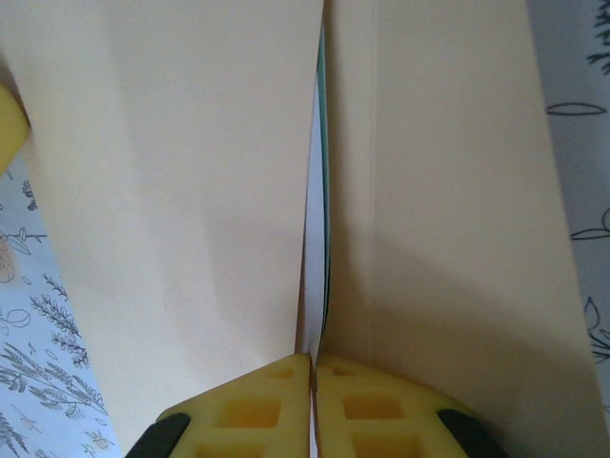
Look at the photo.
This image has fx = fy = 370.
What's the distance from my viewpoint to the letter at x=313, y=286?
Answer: 8.7 cm
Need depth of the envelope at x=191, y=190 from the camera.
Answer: 9.0 cm
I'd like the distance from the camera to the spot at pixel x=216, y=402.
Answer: 6.8 cm
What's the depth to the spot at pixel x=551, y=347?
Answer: 7.1 cm
